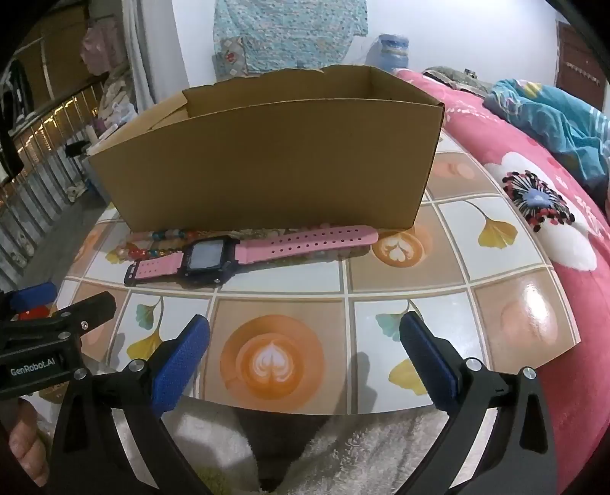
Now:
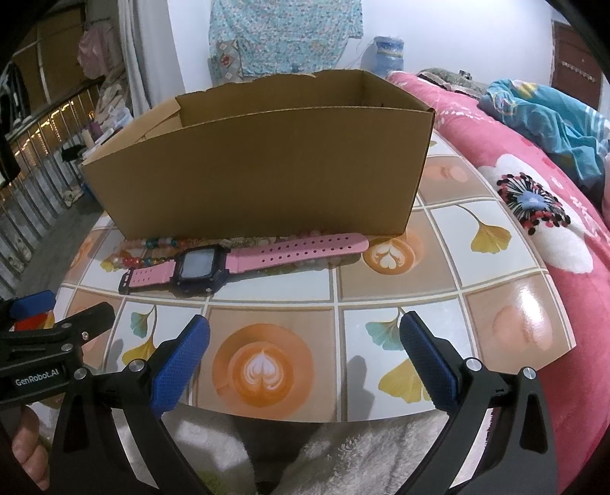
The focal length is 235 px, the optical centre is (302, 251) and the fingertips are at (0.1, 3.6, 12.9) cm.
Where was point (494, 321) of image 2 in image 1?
[501, 316]
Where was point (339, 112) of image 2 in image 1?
[349, 104]
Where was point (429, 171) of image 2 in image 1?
[437, 168]
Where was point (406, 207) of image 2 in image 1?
[415, 201]
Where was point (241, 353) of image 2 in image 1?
[250, 344]
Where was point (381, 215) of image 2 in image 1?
[391, 209]
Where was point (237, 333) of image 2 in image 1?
[246, 324]
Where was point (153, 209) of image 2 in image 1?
[161, 200]
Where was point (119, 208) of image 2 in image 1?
[126, 199]
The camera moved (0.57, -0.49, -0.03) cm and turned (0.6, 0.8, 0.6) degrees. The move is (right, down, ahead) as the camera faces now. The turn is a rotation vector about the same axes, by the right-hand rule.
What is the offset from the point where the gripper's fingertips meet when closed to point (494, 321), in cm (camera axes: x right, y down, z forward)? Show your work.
In image 1: (501, 316)
Lens distortion: too large to triangulate
Estimated depth: about 13.3 cm
Right of the camera: about 15.2 cm
Down from the camera: about 5.6 cm
Offset = (right, down, depth) - fingertips = (15.2, 5.6, 13.3) - (0.1, 3.6, 12.9) = (15.1, 2.0, 0.4) cm
Between the fingers? no
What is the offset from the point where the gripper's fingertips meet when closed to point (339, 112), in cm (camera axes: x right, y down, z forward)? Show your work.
In image 1: (349, 104)
Lens distortion: too large to triangulate
Estimated depth: about 12.9 cm
Right of the camera: about 2.4 cm
Down from the camera: about -8.9 cm
Offset = (right, down, depth) - fingertips = (2.4, -8.9, 12.9) - (0.1, 3.6, 12.9) = (2.3, -12.5, 0.0) cm
Between the fingers? no
